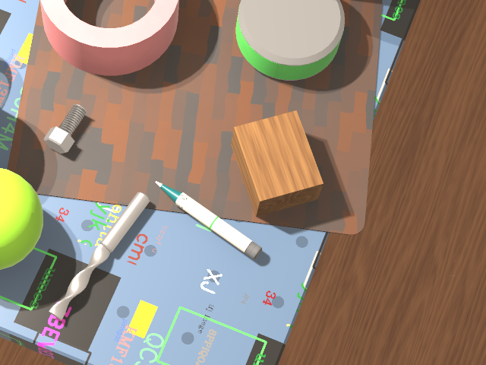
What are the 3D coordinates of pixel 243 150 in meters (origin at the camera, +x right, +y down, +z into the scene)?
(0.000, -0.024, 0.981)

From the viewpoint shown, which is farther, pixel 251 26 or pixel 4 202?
pixel 251 26

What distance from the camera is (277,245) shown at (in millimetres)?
992

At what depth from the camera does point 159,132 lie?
1018mm

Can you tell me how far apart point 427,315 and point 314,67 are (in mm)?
673

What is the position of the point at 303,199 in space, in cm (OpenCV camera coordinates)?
(4.6, 1.3, 99.6)

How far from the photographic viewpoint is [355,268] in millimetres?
1639

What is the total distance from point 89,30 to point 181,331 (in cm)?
23.9

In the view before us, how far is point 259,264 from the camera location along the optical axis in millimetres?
986

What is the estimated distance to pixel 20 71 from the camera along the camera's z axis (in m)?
1.029

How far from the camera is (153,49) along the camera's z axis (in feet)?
3.338

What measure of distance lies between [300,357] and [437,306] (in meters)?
0.187

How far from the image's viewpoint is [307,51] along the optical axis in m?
1.015

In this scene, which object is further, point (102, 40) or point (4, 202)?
point (102, 40)

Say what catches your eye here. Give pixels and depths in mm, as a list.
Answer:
- block (276, 163): 979 mm

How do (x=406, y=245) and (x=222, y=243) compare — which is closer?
(x=222, y=243)

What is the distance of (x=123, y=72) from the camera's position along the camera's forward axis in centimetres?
103.0

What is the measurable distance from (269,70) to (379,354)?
0.662 m
